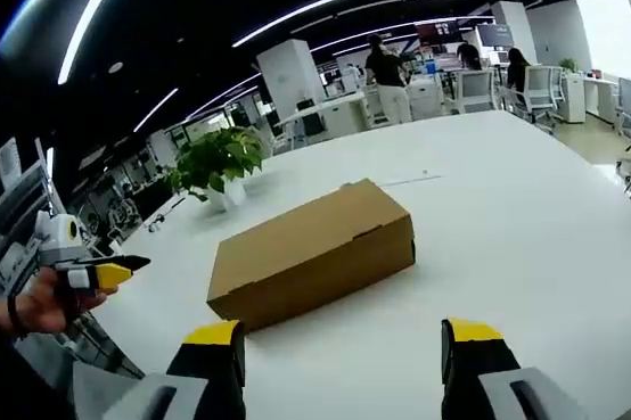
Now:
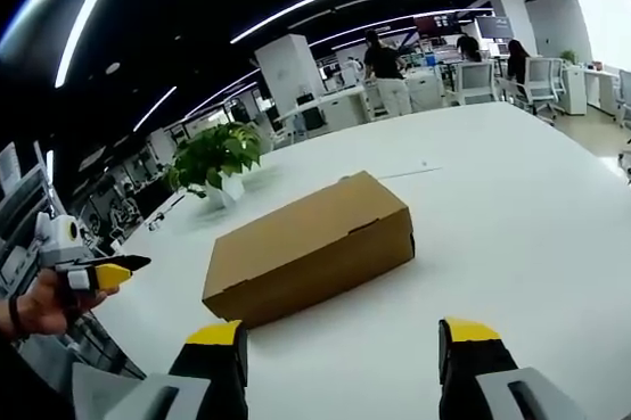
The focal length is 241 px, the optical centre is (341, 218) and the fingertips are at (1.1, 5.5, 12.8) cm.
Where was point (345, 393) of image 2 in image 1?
[347, 394]
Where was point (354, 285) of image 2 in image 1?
[356, 289]
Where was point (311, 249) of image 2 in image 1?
[316, 253]
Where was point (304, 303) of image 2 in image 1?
[307, 306]
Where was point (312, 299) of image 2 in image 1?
[315, 303]
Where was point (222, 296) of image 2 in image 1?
[227, 298]
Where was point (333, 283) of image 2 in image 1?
[335, 287]
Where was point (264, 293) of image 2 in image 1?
[268, 295]
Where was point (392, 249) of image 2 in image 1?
[393, 255]
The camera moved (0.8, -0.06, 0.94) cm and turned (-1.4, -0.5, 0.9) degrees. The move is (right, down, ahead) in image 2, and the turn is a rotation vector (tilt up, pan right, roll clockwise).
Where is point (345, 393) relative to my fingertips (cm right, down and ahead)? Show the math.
In image 1: (347, 394)
Lens distortion: too large to triangulate
Estimated depth ≈ 20.8 cm
Right of the camera ≈ 0.4 cm
Down from the camera ≈ 18.8 cm
Offset = (right, down, depth) - fingertips = (0.4, 18.8, 20.8) - (1.1, 5.5, 12.8) = (-0.7, 13.3, 8.0) cm
Between the fingers? no
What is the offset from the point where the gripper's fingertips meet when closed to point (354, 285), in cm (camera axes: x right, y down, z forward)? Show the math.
In image 1: (356, 289)
Lens distortion: small
Corrected for the turn = (356, 289) rotated by (1.4, 0.5, -0.9) degrees = (359, 282)
Parallax in x = 359 - 354 = 5 px, too small to triangulate
Estimated depth ≈ 32.7 cm
Right of the camera ≈ 1.8 cm
Down from the camera ≈ 9.3 cm
Offset = (right, down, depth) - fingertips = (1.8, 9.3, 32.7) - (1.1, 5.5, 12.8) = (0.7, 3.8, 19.9) cm
Between the fingers? no
